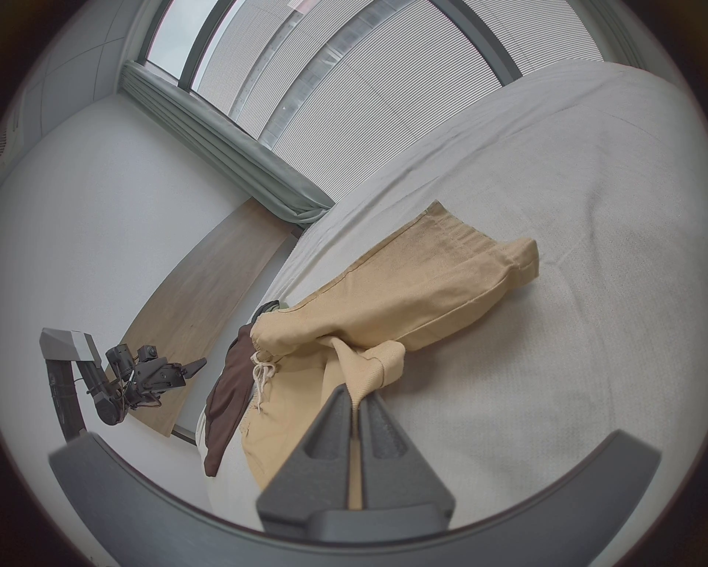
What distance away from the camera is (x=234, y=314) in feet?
2.944

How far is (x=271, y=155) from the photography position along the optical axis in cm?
102.8

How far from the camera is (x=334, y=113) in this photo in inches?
33.29

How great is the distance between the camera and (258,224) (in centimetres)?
116.3

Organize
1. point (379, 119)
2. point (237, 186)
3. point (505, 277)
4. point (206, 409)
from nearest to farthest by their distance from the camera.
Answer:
point (505, 277)
point (206, 409)
point (379, 119)
point (237, 186)

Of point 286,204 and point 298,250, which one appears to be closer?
point 298,250

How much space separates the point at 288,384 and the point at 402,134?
3.943 feet

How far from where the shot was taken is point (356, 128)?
891 mm

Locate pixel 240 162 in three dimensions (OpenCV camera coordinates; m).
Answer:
(-0.733, -0.787, 1.004)

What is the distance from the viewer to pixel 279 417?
24.1 centimetres

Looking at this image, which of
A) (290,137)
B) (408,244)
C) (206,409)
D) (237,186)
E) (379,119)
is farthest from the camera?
(237,186)

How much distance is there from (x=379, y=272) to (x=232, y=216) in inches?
46.87

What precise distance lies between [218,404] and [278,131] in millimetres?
1402

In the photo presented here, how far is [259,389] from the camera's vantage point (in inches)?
12.02

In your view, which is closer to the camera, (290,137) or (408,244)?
(408,244)

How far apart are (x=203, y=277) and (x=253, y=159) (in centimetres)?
78.5

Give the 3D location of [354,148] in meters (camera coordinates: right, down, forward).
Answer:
(0.008, -0.794, 0.982)

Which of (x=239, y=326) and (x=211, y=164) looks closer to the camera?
(x=239, y=326)

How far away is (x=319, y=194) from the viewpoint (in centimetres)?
120.8

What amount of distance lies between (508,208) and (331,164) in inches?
46.15

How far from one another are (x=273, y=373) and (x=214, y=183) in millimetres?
1396

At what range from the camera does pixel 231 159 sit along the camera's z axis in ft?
3.242

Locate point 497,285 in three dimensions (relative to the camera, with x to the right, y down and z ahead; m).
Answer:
(0.090, 0.001, 0.102)
